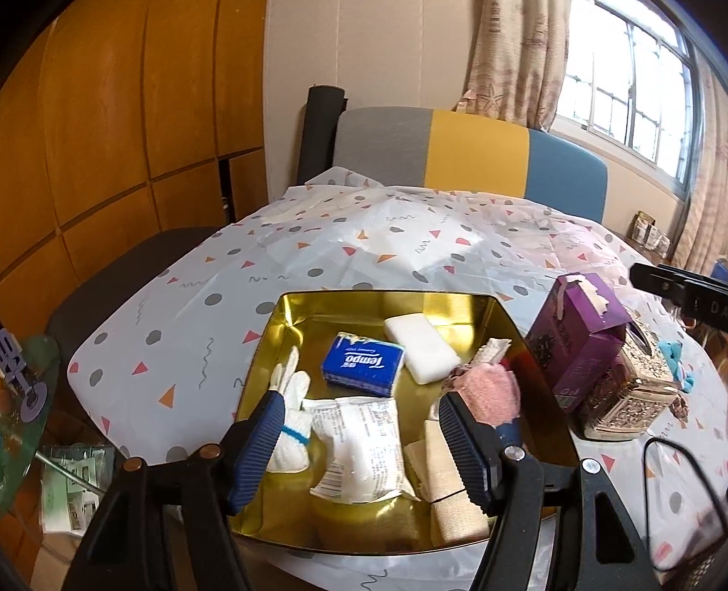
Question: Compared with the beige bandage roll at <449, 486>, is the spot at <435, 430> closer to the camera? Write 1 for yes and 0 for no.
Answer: 0

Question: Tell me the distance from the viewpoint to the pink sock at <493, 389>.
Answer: 18.8 centimetres

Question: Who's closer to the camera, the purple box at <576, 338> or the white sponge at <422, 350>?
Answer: the purple box

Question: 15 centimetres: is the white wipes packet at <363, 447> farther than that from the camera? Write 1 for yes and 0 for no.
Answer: 1

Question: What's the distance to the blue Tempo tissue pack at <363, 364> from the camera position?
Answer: 26.9 centimetres

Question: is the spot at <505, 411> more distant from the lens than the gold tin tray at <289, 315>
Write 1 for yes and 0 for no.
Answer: 0

